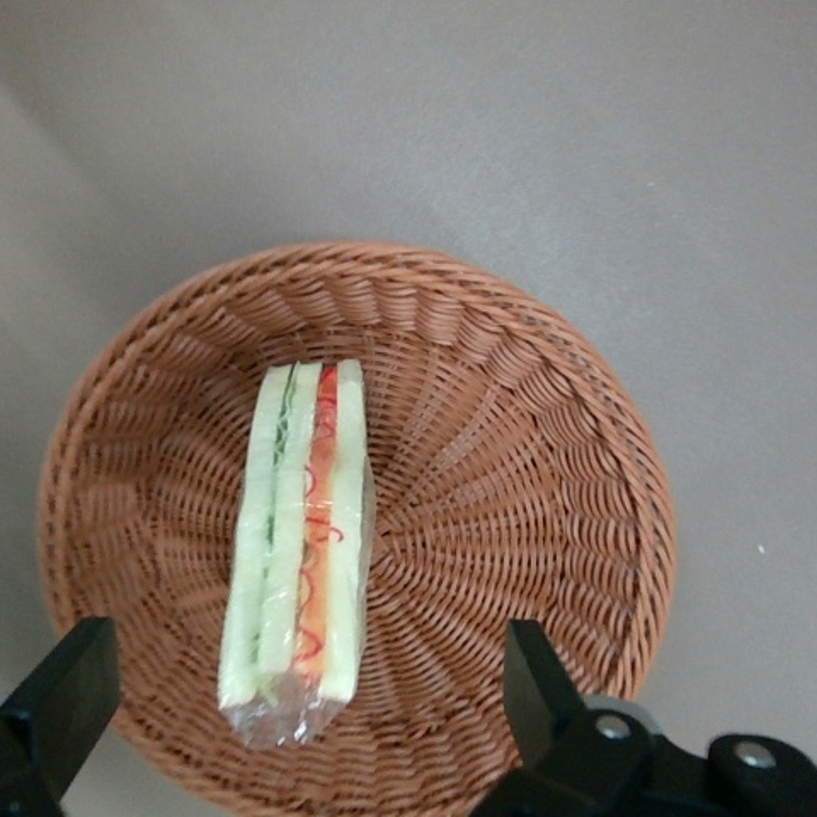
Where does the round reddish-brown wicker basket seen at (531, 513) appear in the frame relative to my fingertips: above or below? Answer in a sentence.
The round reddish-brown wicker basket seen at (531, 513) appears above the fingertips in the frame.
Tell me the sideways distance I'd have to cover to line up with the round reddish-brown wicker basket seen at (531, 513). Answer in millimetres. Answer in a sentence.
Lining my fingers up with the round reddish-brown wicker basket seen at (531, 513) takes a sideways move of 96 millimetres to the right.
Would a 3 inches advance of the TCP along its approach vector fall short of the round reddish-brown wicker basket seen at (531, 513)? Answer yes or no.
Yes
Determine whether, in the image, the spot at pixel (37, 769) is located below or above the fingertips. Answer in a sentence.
In the image, the spot at pixel (37, 769) is below the fingertips.
